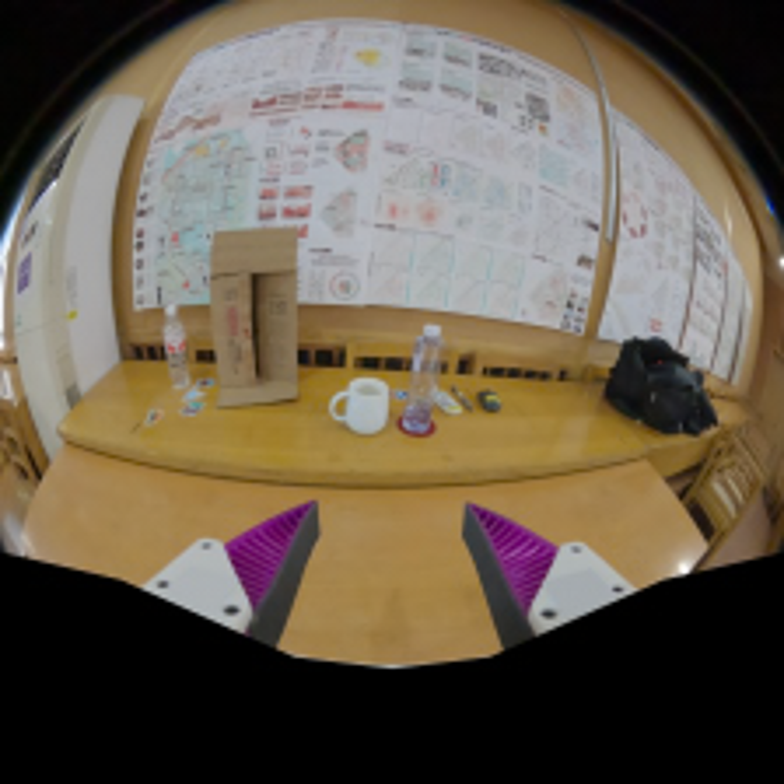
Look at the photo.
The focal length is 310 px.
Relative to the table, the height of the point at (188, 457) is 0.05 m.
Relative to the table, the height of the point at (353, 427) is 0.06 m.
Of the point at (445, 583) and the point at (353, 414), the point at (353, 414) is higher.
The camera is 0.45 m above the table.
